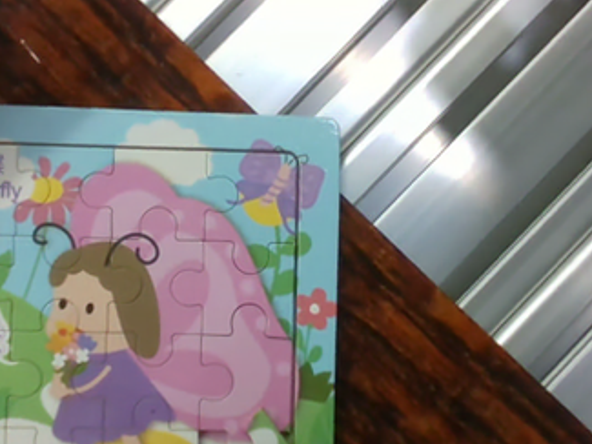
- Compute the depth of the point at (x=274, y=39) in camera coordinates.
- 28.3 centimetres.
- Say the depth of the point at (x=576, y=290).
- 28.4 centimetres.
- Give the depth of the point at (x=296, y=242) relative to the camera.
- 27.1 centimetres.
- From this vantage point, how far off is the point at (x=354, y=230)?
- 27.8 centimetres.
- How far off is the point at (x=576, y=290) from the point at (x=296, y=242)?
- 9.7 centimetres.
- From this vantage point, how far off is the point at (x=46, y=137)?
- 26.8 centimetres.
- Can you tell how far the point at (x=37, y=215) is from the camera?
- 26.5 centimetres.
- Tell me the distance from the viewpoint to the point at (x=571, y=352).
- 28.2 centimetres.
